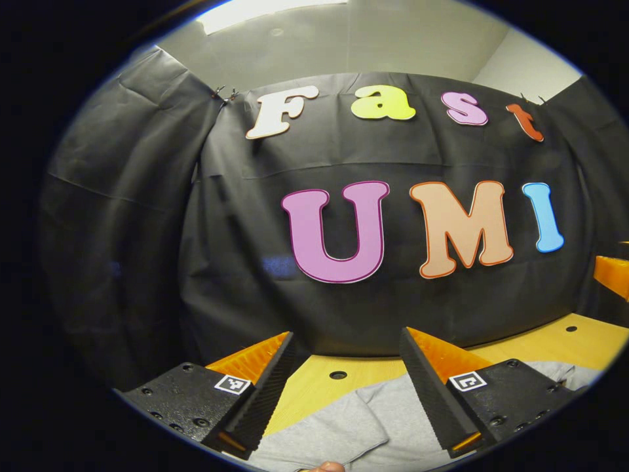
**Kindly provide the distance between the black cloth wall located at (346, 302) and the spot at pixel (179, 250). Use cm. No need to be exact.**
62

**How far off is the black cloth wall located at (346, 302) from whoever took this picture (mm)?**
586

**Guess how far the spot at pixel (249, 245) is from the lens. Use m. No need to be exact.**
0.67

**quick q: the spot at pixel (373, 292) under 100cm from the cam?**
Yes

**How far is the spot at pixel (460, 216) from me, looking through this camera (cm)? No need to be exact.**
51

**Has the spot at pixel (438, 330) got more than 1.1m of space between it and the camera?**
No

